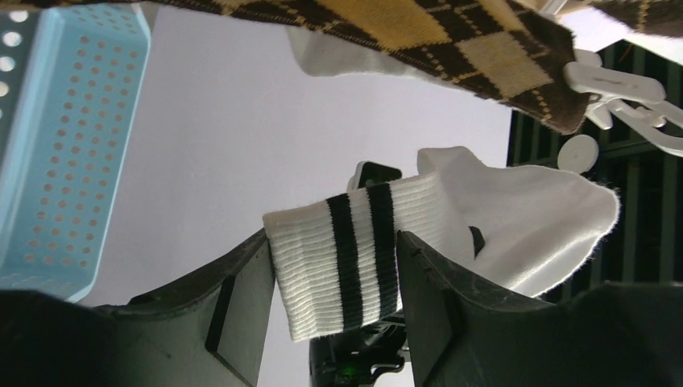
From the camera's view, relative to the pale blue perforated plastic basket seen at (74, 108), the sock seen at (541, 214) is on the right.
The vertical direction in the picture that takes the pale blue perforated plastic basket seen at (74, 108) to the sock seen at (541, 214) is down.
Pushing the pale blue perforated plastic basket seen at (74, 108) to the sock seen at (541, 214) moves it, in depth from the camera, closer
